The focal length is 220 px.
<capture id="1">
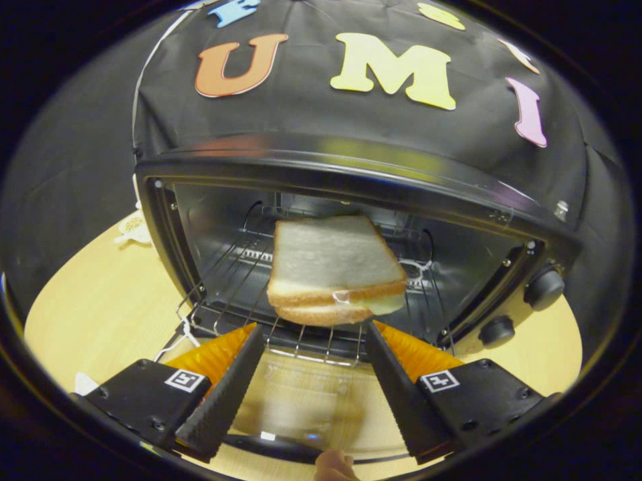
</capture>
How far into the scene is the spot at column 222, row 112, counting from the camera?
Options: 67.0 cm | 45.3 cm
45.3 cm

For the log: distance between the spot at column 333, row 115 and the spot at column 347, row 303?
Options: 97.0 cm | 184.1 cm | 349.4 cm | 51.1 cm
51.1 cm

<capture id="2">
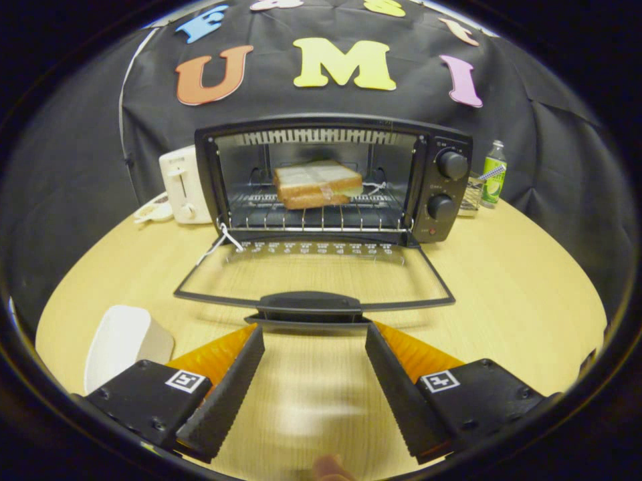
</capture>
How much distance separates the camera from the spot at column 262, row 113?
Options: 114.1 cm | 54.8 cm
54.8 cm

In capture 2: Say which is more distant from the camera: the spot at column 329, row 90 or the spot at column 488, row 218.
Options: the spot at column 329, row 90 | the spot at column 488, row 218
the spot at column 329, row 90

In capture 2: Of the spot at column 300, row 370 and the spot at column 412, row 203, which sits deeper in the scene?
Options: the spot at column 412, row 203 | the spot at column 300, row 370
the spot at column 412, row 203

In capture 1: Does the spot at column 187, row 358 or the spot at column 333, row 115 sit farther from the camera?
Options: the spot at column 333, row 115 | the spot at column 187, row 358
the spot at column 333, row 115

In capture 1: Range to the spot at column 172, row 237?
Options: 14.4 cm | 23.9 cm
14.4 cm

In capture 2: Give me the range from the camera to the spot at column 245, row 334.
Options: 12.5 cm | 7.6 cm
12.5 cm

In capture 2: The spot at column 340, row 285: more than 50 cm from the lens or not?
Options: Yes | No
No

